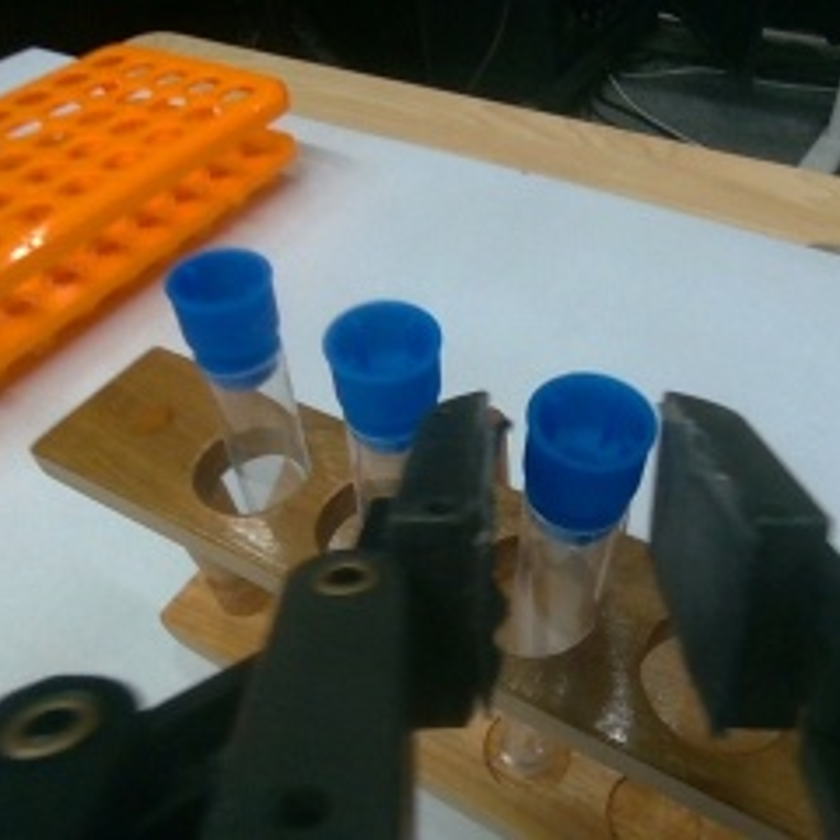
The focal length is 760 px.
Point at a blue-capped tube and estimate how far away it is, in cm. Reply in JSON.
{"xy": [218, 285], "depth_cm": 12.4}
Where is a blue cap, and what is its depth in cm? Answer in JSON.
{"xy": [383, 341], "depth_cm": 9.8}
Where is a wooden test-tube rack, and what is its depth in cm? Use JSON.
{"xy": [656, 778], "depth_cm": 10.6}
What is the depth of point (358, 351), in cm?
10.2
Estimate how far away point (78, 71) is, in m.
0.376
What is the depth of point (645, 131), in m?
1.692
